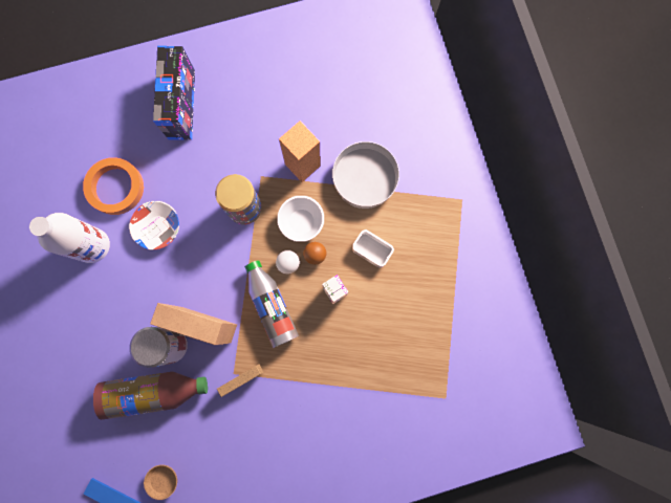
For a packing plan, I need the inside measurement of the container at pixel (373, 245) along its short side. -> About 0.039 m.
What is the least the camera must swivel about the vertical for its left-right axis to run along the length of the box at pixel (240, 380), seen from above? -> About 30°.
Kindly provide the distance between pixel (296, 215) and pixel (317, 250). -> About 0.093 m.
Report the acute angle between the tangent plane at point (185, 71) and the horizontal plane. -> About 88°.
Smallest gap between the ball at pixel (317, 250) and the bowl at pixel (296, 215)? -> About 0.007 m.
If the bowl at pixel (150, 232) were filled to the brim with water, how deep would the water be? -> About 0.020 m.
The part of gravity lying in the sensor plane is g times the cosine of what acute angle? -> About 82°.
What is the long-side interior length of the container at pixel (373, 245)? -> About 0.064 m.
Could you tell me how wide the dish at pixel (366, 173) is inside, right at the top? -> About 0.123 m.
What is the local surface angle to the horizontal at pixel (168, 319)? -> About 0°.
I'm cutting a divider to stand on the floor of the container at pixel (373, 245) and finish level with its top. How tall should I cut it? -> About 0.027 m.
